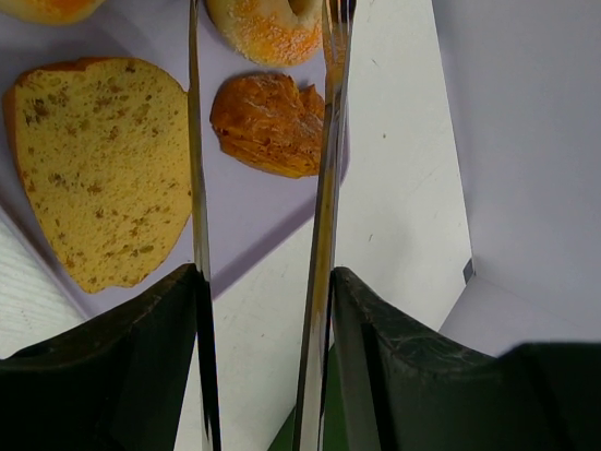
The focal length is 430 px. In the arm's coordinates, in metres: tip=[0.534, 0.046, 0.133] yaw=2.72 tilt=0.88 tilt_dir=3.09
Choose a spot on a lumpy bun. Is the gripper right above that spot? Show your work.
Lumpy bun: pixel (266, 125)
Going straight down, the gripper lands at: (132, 194)
Offset right in the picture: about 0.087 m
Offset up in the picture: about 0.009 m
Picture right, in the arm's axes = (cos(yaw), sin(yaw)) = (cos(2.72), sin(2.72)) = (-0.912, 0.409)
Picture up, in the arm's axes = (-sin(yaw), cos(yaw)) = (-0.409, -0.912)
Move = offset right * picture right + offset up * picture up = 0.087 * (-0.912, 0.409) + 0.009 * (-0.409, -0.912) = (-0.083, 0.027) m
Target = tip + move = (0.534, 0.046) + (-0.083, 0.027) = (0.451, 0.073) m
Length of the move = sqrt((-0.083)^2 + 0.027^2) = 0.087 m
Lined up (within 0.02 m)? 0.087 >= 0.02, so no
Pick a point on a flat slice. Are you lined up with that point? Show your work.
Flat slice: pixel (103, 168)
Going straight down, the gripper lands at: (132, 194)
Offset right in the picture: about -0.010 m
Offset up in the picture: about 0.017 m
Picture right, in the arm's axes = (cos(yaw), sin(yaw)) = (cos(2.72), sin(2.72)) = (-0.912, 0.409)
Picture up, in the arm's axes = (-sin(yaw), cos(yaw)) = (-0.409, -0.912)
Move = offset right * picture right + offset up * picture up = -0.010 * (-0.912, 0.409) + 0.017 * (-0.409, -0.912) = (0.002, -0.020) m
Target = tip + move = (0.534, 0.046) + (0.002, -0.020) = (0.536, 0.026) m
Length of the move = sqrt(0.002^2 + (-0.020)^2) = 0.02010 m
Lined up (within 0.02 m)? 0.02010 >= 0.02, so no
